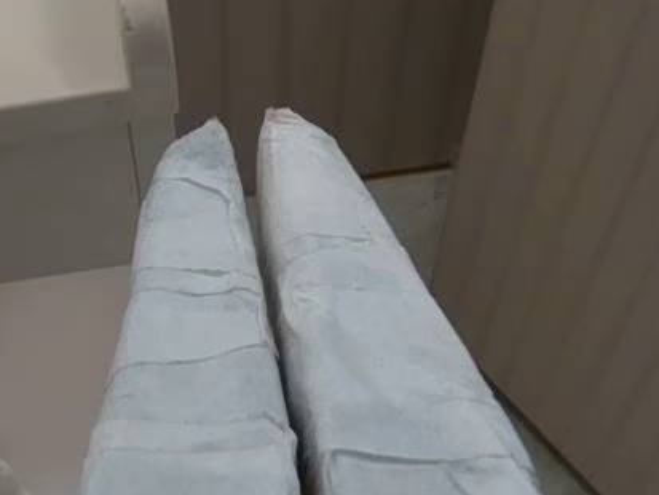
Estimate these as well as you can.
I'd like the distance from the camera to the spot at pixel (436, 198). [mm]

I'd say 1367 mm.

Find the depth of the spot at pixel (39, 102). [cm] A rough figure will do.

Maybe 28 cm.

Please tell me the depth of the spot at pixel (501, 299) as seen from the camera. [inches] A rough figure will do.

Its depth is about 43 in.

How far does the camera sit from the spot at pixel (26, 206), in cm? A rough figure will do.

Its depth is about 33 cm.

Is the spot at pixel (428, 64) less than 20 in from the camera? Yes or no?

No

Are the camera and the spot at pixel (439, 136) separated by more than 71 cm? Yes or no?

Yes

